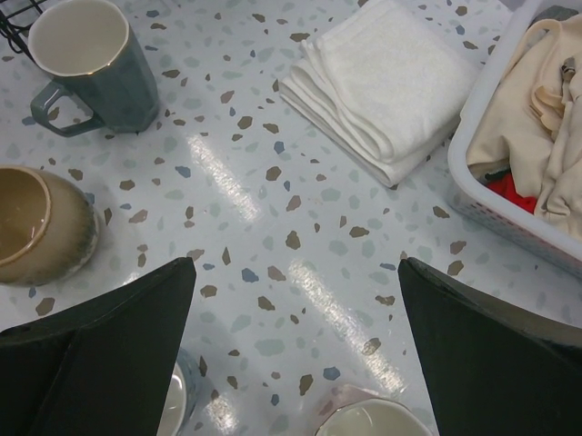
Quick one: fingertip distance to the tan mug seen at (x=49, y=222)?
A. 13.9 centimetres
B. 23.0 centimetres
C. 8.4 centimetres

B

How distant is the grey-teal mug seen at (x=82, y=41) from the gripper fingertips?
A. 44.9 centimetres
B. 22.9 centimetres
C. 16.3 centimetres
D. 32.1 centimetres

D

